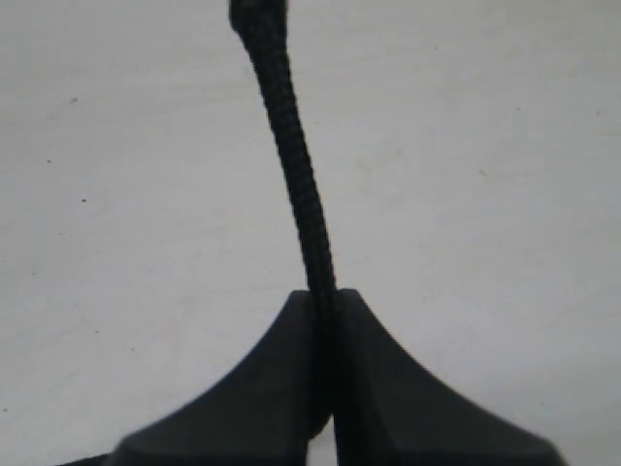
Q1. Could you estimate how far the spot at pixel (x=372, y=316) is from the camera? Reply in plain English.
A1. The spot at pixel (x=372, y=316) has a depth from the camera of 4.0 inches.

Q2. Could you estimate how far the spot at pixel (x=618, y=188) is from the camera? Reply in plain English.
A2. The spot at pixel (x=618, y=188) has a depth from the camera of 10.5 inches.

Q3. Could you estimate how far the spot at pixel (x=112, y=347) is from the camera? Reply in plain English.
A3. The spot at pixel (x=112, y=347) has a depth from the camera of 8.6 inches.

